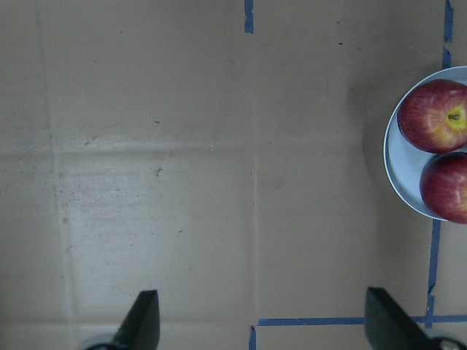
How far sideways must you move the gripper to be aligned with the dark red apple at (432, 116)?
18.5 cm to the right.
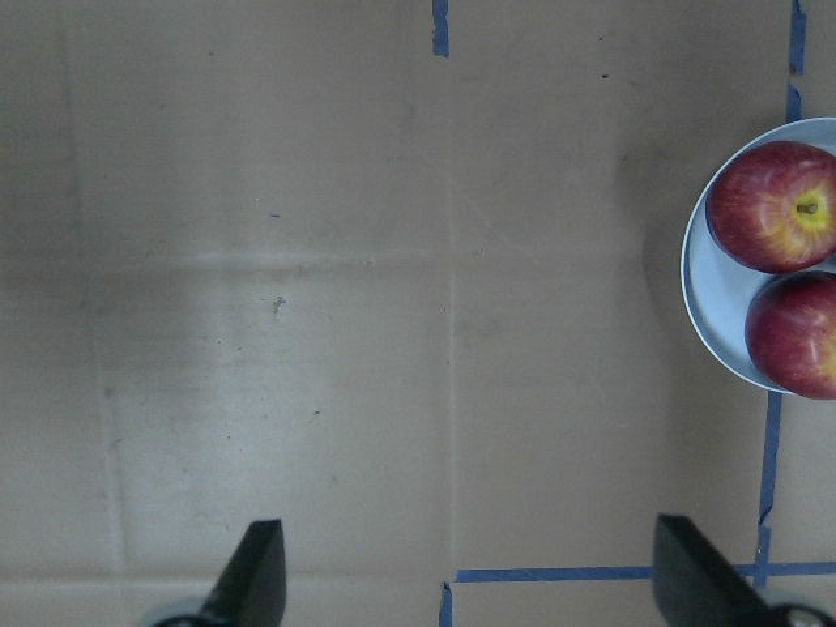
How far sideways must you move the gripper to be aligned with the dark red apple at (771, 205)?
18.4 cm to the right.
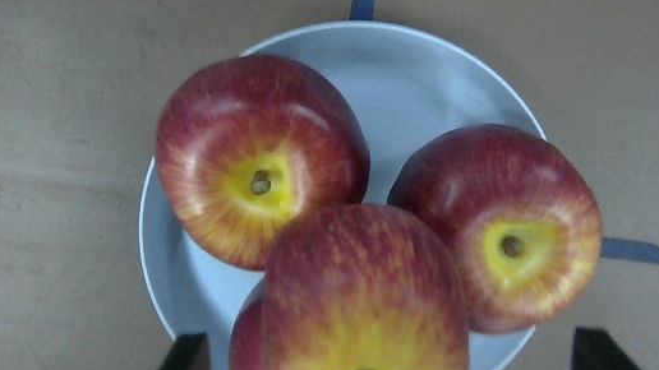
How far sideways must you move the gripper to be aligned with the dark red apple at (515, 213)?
4.5 cm to the right.
